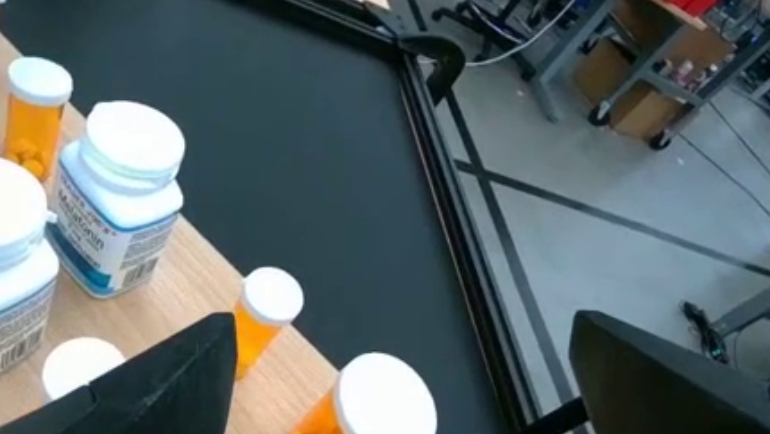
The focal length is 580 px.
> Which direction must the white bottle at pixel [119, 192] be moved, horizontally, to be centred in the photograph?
right
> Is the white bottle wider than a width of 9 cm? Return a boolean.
false
